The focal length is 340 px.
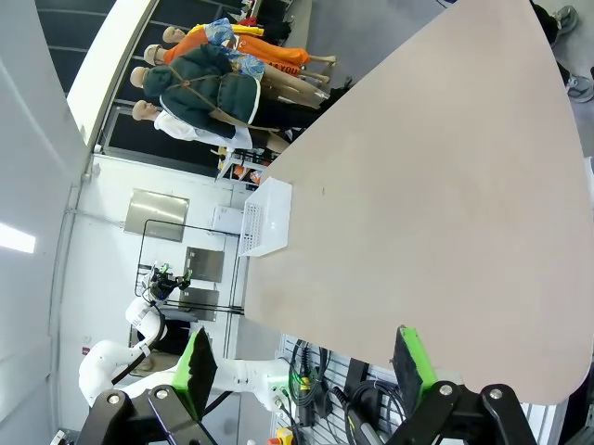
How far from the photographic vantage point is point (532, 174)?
12.21 inches

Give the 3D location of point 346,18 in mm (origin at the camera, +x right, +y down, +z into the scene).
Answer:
(484, -2150, 2840)

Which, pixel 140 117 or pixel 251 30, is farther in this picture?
pixel 251 30

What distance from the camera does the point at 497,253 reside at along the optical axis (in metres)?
0.34

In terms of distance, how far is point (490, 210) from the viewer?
363mm

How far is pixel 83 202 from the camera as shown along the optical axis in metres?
3.79

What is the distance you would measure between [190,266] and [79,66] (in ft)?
10.59

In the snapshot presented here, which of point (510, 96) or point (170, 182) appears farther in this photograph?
point (170, 182)

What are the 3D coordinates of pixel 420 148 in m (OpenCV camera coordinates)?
(0.195, -0.136, 0.500)

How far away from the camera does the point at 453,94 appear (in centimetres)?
43.8

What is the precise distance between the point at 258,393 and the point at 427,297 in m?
0.82

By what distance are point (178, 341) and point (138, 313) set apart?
3.07 m

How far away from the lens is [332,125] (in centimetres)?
81.0

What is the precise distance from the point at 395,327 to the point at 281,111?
6.669 ft

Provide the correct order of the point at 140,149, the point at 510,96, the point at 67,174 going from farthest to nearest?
the point at 140,149 → the point at 67,174 → the point at 510,96

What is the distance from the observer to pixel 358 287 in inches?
23.60

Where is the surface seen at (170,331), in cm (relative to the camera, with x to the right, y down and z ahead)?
(-160.1, 121.6, 391.5)

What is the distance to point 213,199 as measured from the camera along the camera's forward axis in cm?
451.1

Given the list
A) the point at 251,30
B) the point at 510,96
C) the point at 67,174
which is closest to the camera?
the point at 510,96

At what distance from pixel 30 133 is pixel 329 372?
2.87 m

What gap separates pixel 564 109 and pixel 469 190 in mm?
168

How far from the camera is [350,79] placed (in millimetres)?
2613
